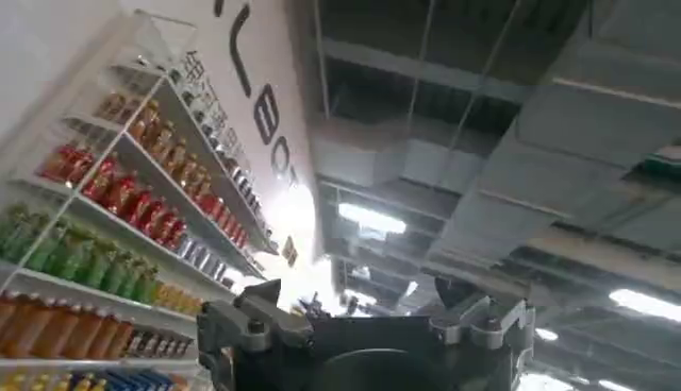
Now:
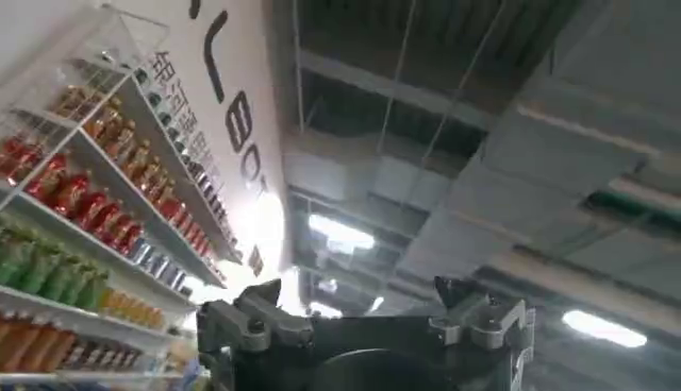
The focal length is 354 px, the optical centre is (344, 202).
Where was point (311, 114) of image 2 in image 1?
[335, 102]
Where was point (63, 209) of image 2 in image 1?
[115, 209]
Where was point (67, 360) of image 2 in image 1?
[128, 349]
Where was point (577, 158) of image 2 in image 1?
[621, 127]
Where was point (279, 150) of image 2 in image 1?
[306, 140]
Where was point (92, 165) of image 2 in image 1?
[137, 166]
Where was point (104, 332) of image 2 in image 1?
[158, 322]
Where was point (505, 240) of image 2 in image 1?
[544, 218]
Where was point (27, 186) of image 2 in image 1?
[83, 188]
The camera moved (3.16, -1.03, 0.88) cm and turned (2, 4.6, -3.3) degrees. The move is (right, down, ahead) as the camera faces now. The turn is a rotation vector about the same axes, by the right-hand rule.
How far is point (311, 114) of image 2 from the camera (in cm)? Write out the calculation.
In image 1: (335, 102)
Lens distortion: small
With the camera's turn undone = (335, 102) rotated by (-2, -4.6, 3.3) degrees = (312, 114)
Disparity in x = 312 - 311 = 1 px, too small to triangulate
Depth ≈ 490.3 cm
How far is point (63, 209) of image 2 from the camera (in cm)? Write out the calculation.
In image 1: (115, 209)
Lens distortion: small
With the camera's turn undone = (115, 209) rotated by (-2, -4.6, 3.3) degrees = (72, 207)
Disparity in x = 72 - 63 = 9 px, too small to triangulate
Depth ≈ 141.8 cm
